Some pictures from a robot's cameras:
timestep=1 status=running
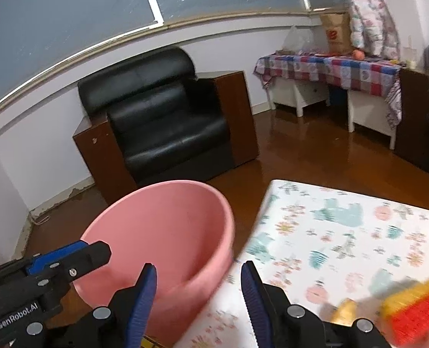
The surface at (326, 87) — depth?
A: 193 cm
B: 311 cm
A
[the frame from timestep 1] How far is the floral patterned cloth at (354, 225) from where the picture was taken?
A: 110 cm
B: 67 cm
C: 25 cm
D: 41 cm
C
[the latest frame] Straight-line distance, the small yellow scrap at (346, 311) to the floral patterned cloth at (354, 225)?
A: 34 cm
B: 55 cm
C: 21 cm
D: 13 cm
D
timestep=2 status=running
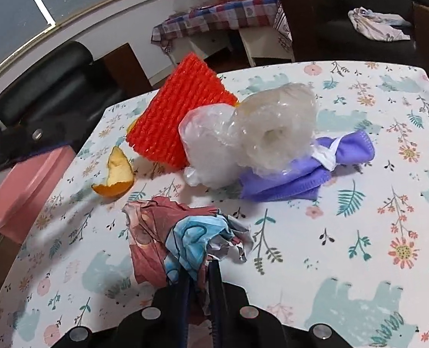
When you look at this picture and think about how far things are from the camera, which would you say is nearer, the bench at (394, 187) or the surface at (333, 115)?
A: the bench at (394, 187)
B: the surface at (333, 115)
A
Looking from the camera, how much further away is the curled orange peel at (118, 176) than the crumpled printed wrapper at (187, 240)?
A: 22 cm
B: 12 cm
B
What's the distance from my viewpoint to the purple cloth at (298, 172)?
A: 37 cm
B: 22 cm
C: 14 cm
C
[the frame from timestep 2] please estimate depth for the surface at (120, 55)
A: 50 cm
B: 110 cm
B
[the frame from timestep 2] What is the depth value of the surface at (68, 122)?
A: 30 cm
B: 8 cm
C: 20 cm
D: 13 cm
D
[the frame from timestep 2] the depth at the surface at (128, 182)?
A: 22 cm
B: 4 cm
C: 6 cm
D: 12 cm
A
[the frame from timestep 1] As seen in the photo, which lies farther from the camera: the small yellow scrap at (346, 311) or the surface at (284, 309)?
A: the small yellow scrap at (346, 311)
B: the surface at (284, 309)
A
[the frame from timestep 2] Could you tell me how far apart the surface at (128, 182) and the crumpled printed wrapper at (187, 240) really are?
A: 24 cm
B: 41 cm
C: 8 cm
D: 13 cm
D
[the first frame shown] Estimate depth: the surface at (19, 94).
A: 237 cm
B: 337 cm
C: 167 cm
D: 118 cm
D
